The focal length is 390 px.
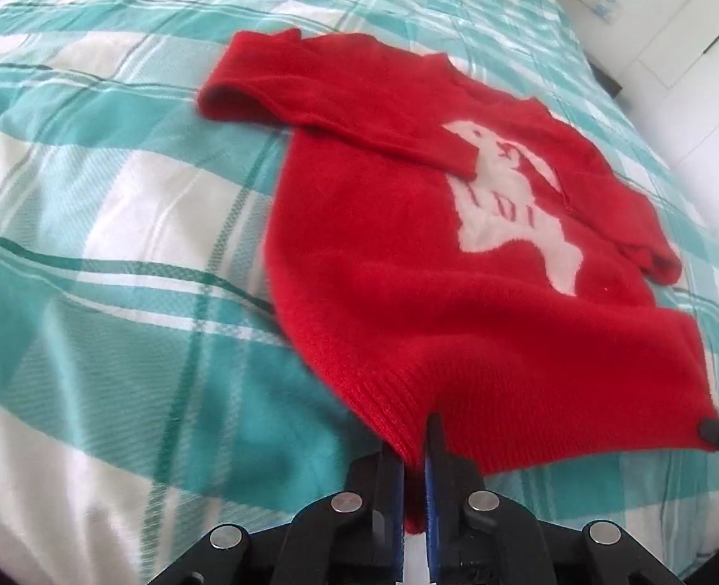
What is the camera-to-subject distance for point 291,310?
0.165 m

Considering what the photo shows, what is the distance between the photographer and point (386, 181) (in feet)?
0.827

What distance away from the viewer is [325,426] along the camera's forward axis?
6.03 inches

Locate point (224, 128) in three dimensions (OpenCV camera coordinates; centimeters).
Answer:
(-9.5, -11.3, 24.3)

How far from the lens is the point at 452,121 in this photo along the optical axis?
0.336m

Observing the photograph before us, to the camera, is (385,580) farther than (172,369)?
No

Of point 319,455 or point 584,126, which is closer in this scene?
point 319,455

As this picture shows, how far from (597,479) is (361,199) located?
23.1 centimetres

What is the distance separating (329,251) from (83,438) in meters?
0.144

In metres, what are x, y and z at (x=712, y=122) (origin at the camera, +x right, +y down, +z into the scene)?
(1.381, -0.746, 0.977)

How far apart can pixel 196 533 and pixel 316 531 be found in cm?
8.0

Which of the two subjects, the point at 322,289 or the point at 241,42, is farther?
the point at 241,42

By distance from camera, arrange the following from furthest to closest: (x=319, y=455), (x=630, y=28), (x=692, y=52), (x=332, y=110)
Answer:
1. (x=630, y=28)
2. (x=692, y=52)
3. (x=332, y=110)
4. (x=319, y=455)

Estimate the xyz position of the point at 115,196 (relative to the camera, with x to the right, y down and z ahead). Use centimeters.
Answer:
(-14.0, -5.6, 18.6)

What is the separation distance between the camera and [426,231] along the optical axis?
0.787 ft

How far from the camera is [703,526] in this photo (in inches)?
8.04

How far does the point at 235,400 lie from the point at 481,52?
0.580 metres

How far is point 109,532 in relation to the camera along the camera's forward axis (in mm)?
101

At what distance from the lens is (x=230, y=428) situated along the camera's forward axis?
0.463 feet

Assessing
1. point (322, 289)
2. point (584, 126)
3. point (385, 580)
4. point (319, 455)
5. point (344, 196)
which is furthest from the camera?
point (584, 126)

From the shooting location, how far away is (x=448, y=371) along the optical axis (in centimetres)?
14.5

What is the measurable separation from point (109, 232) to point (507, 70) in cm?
56.0

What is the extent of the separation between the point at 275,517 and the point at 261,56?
31.9cm
